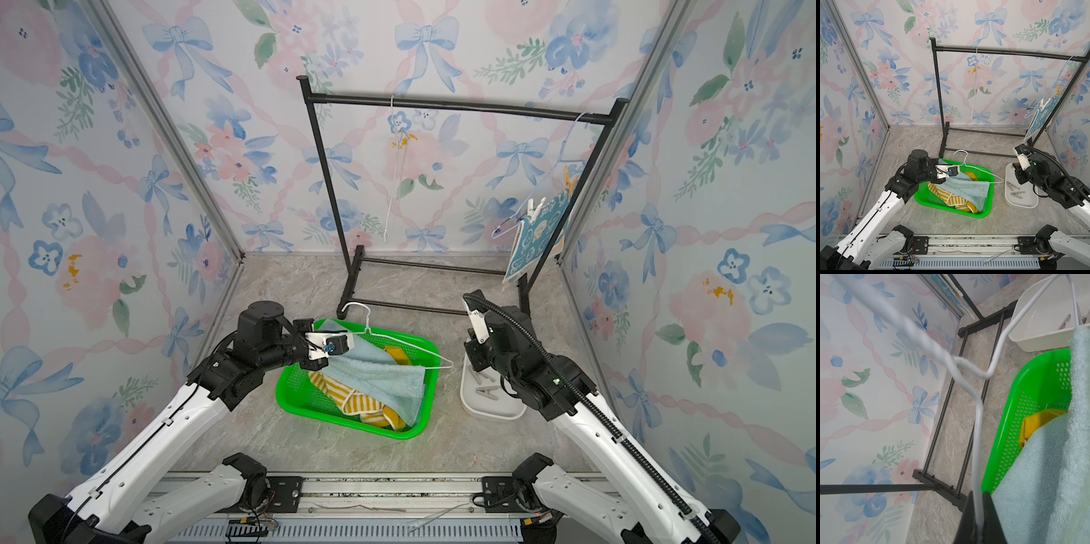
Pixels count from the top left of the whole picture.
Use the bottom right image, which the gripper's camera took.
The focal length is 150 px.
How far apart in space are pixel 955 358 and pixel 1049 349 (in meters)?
0.38

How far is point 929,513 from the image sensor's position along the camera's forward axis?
0.49 m

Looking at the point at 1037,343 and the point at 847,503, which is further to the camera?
the point at 847,503

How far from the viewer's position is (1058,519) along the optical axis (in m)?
0.11

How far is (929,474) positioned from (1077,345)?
537 mm

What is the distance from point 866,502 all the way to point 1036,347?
0.64m

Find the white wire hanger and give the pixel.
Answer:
[977,423]

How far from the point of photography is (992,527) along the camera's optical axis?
62 millimetres

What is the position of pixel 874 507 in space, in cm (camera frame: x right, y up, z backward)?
(-24.1, -28.9, -52.4)

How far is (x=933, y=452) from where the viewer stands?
1.887ft

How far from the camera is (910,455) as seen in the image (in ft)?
1.98

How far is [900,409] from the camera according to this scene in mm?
603

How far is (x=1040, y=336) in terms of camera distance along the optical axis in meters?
0.30

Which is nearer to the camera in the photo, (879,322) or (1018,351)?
(1018,351)

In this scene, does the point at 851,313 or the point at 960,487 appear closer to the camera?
the point at 960,487

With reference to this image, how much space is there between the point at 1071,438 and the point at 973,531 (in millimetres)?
115

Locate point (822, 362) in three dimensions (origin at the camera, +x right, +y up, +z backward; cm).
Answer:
(-35.2, 12.0, -49.4)

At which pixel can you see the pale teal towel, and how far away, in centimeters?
(1086, 438), 11.4 centimeters

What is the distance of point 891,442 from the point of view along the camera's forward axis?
57.4cm

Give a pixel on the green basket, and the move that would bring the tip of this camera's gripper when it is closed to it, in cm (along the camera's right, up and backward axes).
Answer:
[1034,372], offset (13.2, 11.6, -17.1)
